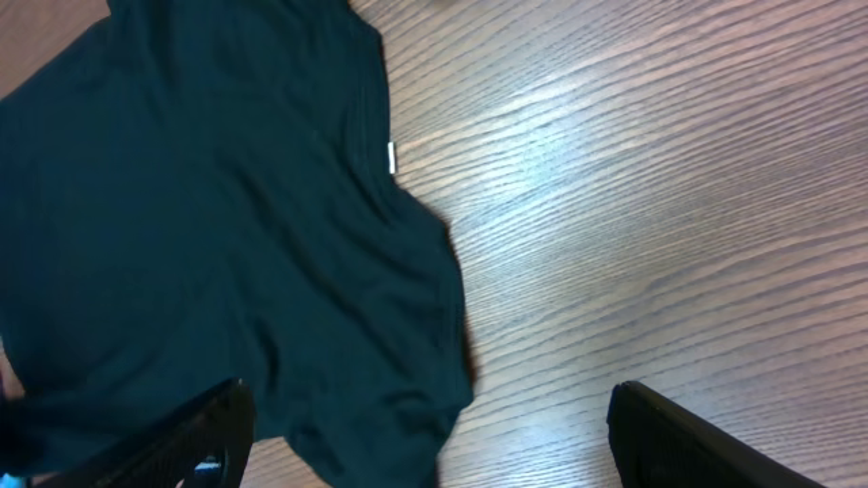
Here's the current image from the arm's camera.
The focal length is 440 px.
> how far till the fingertips are even with the black garment near (x=224, y=252)
(in centimetres) Answer in JSON.
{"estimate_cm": 31.3}
> Exercise: find the lateral displacement from the fingertips to the black garment near (x=224, y=252). (in centimetres) Answer in JSON. Positive means right.
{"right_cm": -20.4}
